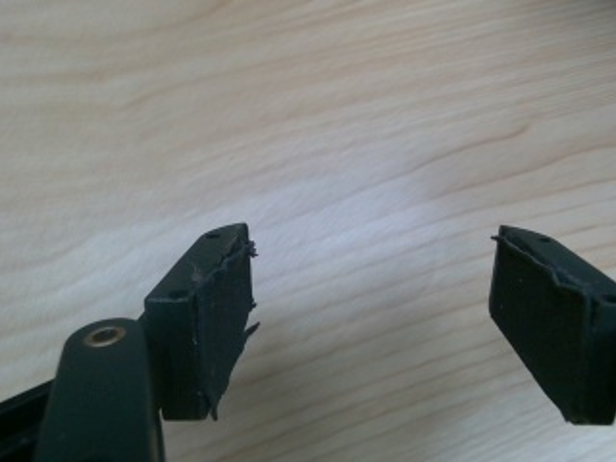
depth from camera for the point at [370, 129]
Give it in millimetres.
149 mm.
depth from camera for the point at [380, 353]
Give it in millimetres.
119 mm.
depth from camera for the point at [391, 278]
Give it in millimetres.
128 mm.
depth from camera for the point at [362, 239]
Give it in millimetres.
132 mm.
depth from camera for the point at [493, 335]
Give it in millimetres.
121 mm.
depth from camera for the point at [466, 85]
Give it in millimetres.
158 mm.
